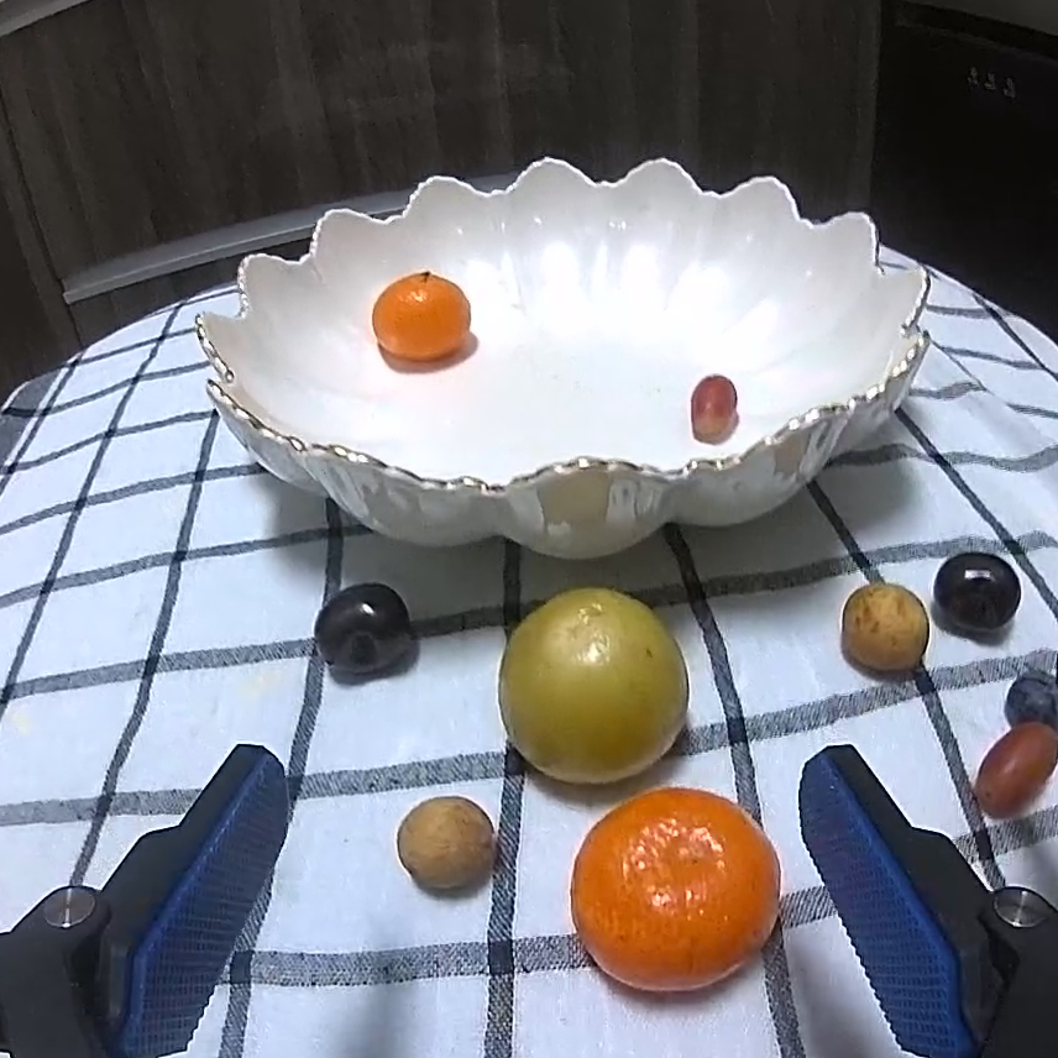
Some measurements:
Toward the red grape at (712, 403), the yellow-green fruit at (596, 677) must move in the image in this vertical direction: up.
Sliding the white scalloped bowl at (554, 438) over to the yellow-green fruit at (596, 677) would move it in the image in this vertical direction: down.
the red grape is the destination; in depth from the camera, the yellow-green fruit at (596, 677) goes farther
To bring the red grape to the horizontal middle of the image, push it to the left.
